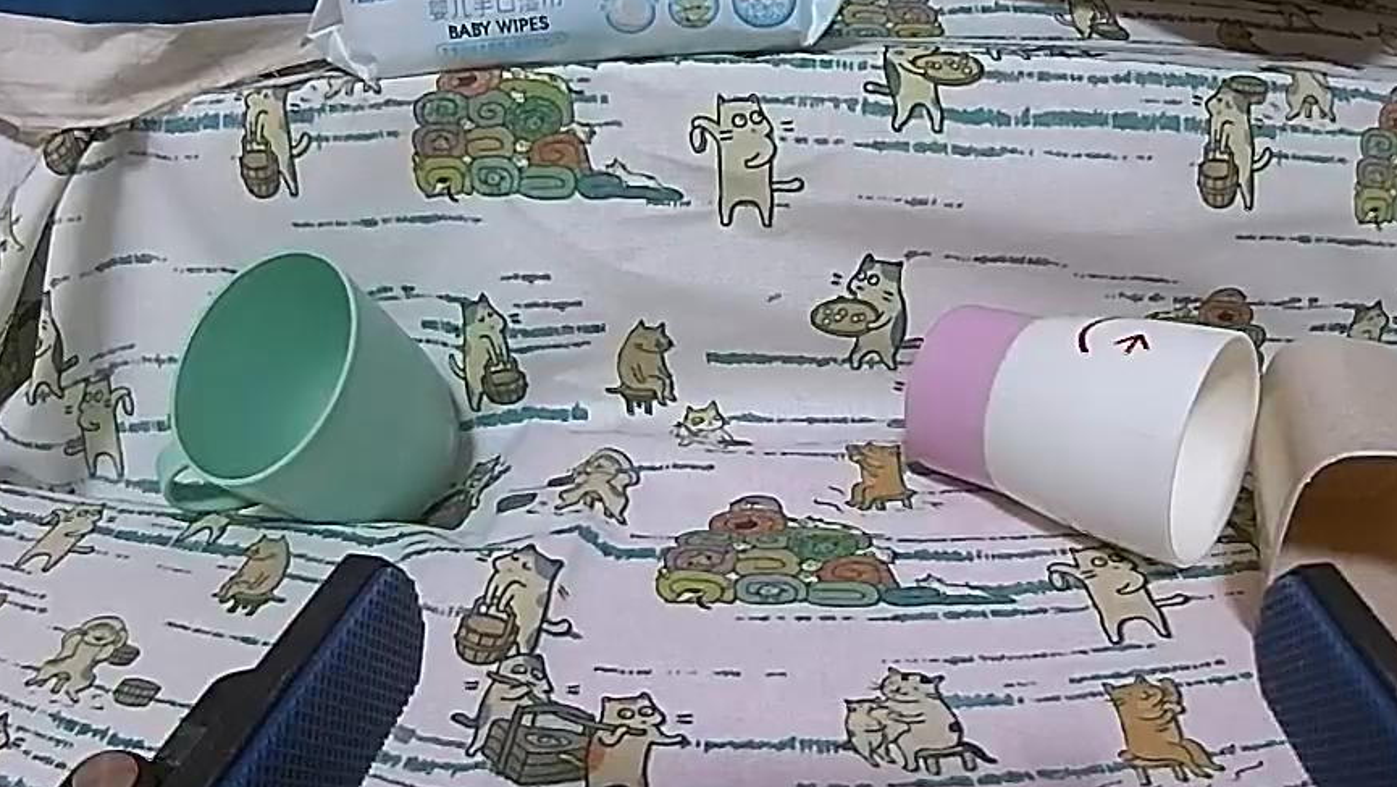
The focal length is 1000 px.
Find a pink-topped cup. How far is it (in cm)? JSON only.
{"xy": [1120, 427], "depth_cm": 29.1}
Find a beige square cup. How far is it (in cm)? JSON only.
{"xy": [1380, 485], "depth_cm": 30.6}
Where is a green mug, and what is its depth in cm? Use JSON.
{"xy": [267, 361], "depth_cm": 34.3}
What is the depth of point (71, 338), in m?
0.343
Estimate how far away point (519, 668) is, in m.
0.256
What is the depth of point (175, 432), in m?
0.305
